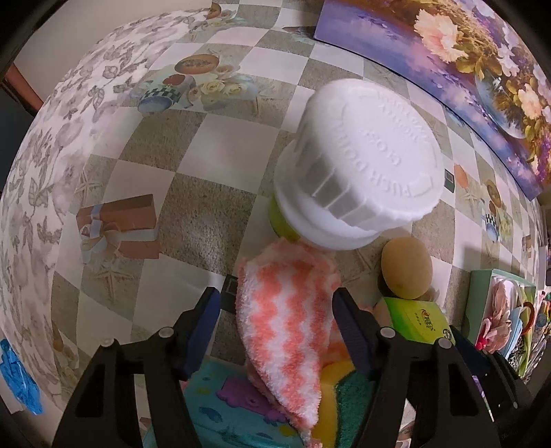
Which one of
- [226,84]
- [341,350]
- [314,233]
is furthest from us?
[226,84]

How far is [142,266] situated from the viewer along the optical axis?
133 mm

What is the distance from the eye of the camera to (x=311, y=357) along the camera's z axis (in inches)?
3.98

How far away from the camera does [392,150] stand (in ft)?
0.157

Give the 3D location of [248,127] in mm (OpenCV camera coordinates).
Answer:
(-21, -89, 154)

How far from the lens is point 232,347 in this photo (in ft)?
0.433

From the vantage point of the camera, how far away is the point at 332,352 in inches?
4.38

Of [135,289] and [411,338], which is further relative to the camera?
[135,289]

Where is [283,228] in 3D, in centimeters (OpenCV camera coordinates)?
(0.4, -0.4, 10.7)

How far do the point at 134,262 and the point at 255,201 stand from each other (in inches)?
4.04

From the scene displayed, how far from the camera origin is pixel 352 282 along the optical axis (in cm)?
14.5

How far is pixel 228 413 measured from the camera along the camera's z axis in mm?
72

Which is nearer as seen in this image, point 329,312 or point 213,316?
point 213,316

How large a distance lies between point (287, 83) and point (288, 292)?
0.186 meters

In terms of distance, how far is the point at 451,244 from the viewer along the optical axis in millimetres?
157

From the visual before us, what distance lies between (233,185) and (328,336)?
11.9 cm

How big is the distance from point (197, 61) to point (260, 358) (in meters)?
0.277

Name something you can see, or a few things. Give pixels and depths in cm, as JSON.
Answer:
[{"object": "yellow-and-green sponge", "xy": [344, 400], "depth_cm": 8.1}, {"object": "orange-and-white fluffy cloth", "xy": [286, 321], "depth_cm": 10.6}]
